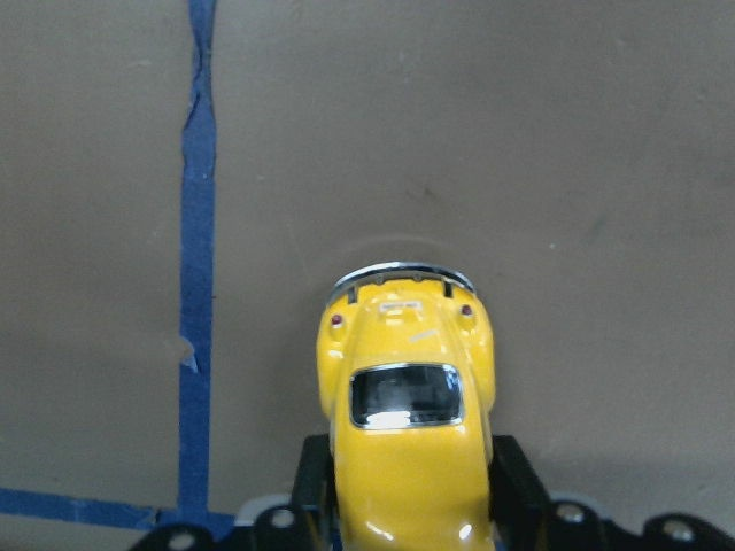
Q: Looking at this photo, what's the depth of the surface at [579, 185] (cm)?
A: 14.8cm or so.
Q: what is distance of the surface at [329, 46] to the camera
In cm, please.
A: I'd say 14.5cm.
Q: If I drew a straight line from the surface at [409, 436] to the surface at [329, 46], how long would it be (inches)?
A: About 4.1in apart.
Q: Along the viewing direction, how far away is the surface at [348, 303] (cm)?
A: I'd say 14.5cm.
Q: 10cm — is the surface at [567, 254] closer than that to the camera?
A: nope
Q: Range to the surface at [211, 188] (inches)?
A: The surface at [211, 188] sits about 6.1in away.
